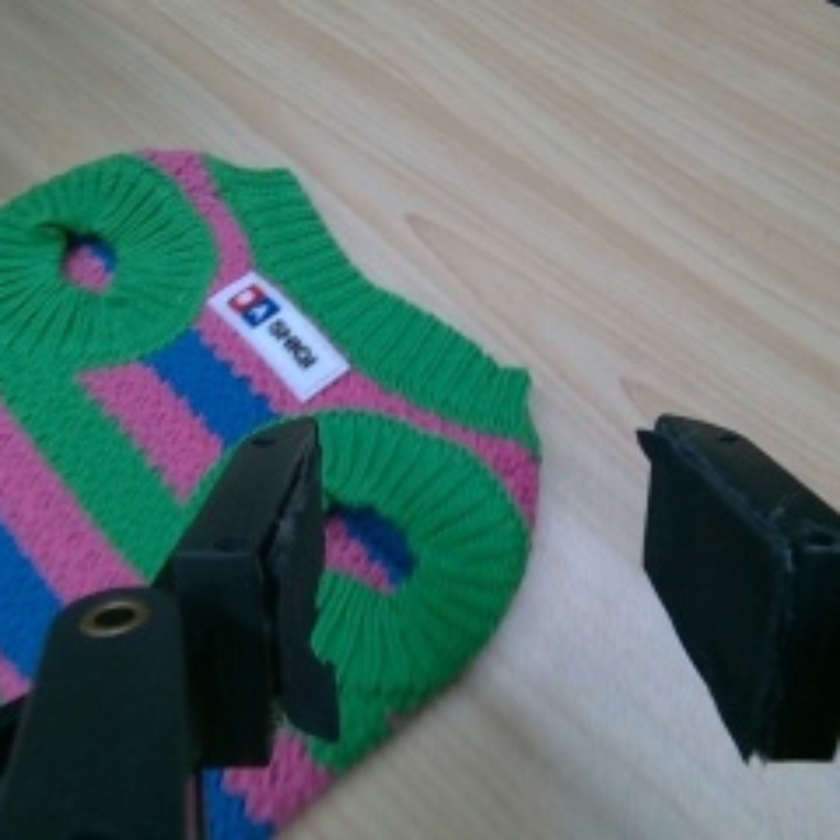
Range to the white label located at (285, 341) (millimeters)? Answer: It's 179 mm away.
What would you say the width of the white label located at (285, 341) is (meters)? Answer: It measures about 0.015 m.
